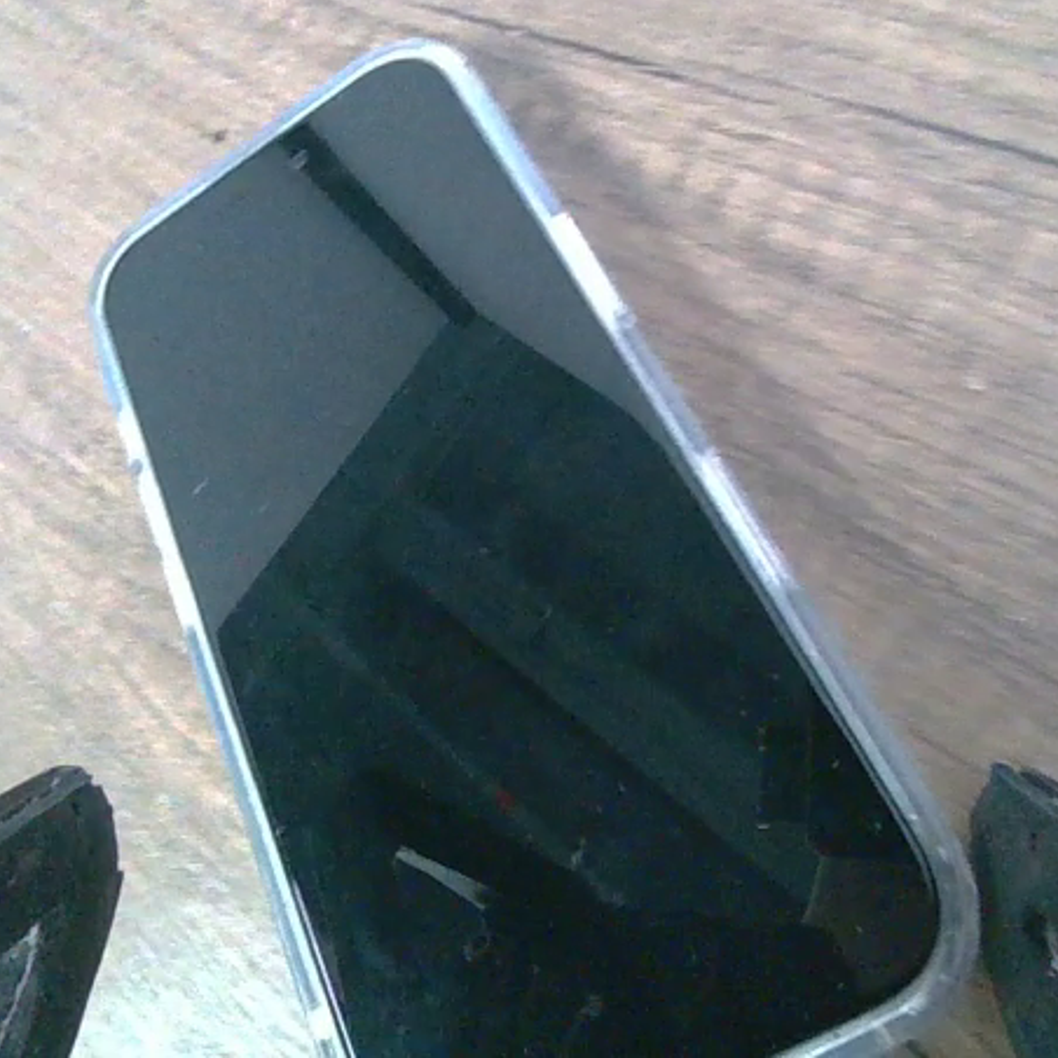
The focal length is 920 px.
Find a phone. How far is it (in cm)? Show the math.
Location: (576, 794)
Opposite edges: (239, 791), (735, 486)
Size in the image = √((735 - 239)² + (791 - 486)²) = 582 px
Physical size ≈ 7.5 cm
Distance from the camera = focal length · physical size / size in the image = 920 · 7.5 / 582 = 11.9 cm
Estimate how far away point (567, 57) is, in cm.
15.0
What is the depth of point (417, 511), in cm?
12.6
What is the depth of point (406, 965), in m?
0.108
